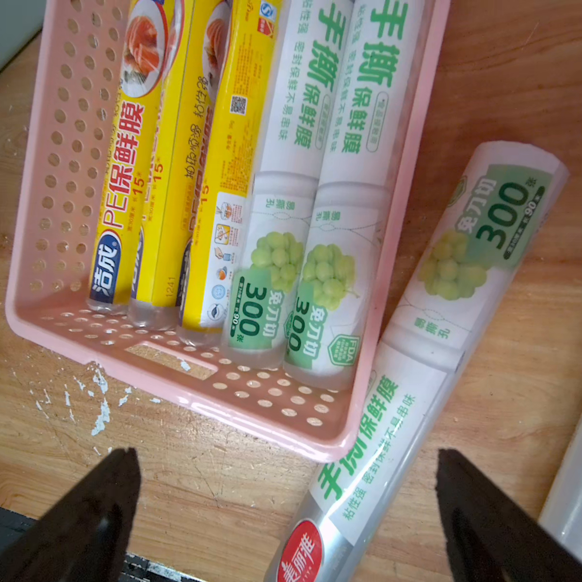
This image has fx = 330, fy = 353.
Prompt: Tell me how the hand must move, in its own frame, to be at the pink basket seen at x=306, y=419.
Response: 0.007 m to the right, 0.054 m down and 0.067 m forward

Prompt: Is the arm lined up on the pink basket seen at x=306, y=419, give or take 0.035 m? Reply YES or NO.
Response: NO

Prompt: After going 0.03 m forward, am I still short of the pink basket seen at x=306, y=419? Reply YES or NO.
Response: YES

